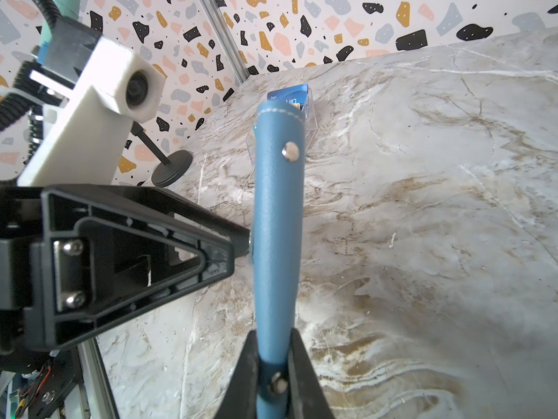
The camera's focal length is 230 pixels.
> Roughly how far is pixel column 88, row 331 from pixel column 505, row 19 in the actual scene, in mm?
About 624 mm apart.
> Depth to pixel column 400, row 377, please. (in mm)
Estimated at 185 mm.
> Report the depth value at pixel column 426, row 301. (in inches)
I'd say 8.2 in.
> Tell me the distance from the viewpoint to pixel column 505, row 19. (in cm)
The camera is 38.2 cm from pixel column 505, row 19.
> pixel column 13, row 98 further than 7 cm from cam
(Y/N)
Y
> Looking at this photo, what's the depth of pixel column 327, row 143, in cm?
That's 39.6 cm.
